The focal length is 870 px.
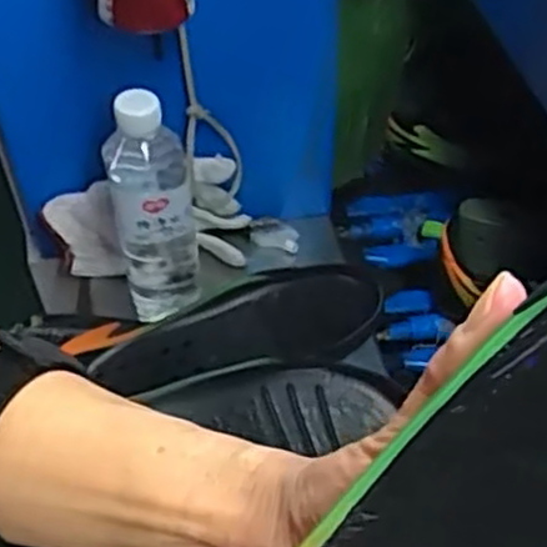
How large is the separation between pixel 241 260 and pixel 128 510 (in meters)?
0.540

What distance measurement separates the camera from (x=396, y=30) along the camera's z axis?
77.4 cm

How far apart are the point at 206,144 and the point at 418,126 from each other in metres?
0.251

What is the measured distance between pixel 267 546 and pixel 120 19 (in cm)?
45.4

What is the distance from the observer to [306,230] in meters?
0.871

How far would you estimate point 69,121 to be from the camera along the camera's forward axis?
0.743m

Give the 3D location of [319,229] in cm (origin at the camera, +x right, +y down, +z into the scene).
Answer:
(4.6, -4.4, 86.9)

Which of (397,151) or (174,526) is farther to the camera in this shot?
(397,151)

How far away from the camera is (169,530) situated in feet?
0.917

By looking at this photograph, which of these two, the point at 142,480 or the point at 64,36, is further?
the point at 64,36

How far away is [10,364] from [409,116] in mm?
661

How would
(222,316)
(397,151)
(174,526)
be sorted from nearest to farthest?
1. (174,526)
2. (222,316)
3. (397,151)

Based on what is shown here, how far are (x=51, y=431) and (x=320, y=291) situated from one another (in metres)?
0.403

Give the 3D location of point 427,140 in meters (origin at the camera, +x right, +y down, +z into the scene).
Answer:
(0.161, -0.138, 0.907)

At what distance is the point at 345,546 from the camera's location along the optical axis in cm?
23.0

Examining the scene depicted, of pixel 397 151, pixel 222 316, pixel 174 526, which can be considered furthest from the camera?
pixel 397 151

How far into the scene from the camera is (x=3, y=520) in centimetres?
30.3

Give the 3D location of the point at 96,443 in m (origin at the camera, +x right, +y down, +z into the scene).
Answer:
(-0.058, 0.057, 0.290)

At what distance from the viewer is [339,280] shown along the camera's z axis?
67.9cm

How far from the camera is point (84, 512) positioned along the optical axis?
0.291 meters

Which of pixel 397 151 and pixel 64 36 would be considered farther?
pixel 397 151

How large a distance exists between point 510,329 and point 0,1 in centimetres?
58.4

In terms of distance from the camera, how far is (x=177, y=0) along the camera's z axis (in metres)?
0.611
